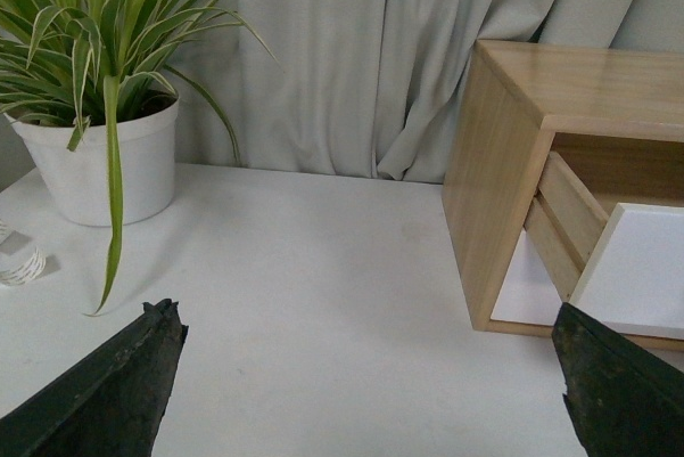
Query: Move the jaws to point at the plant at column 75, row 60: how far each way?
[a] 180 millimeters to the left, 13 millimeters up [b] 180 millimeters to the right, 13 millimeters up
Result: a
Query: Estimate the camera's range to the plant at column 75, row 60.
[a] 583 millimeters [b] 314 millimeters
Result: b
